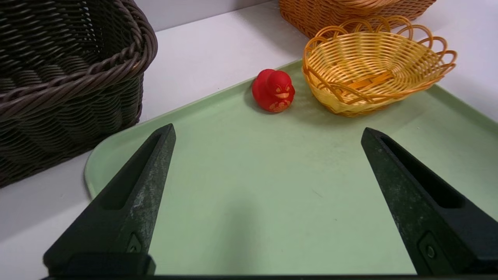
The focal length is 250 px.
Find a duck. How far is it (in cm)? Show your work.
Location: (274, 90)
Opposite edges: (251, 87), (294, 94)
Size in pixels = √((294 − 251)² + (94 − 87)²) = 44 px
Physical size ≈ 4.7 cm
Depth = focal length × physical size ÷ size in pixels = 250 × 4.7 ÷ 44 = 26.7 cm
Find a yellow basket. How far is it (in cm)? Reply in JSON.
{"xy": [373, 77], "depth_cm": 30.3}
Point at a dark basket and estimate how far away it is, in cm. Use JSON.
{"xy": [70, 77], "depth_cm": 15.3}
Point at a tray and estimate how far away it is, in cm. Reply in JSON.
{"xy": [253, 202], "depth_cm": 21.6}
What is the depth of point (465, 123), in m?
0.29
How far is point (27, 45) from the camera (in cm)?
26.4
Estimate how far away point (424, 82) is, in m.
0.28
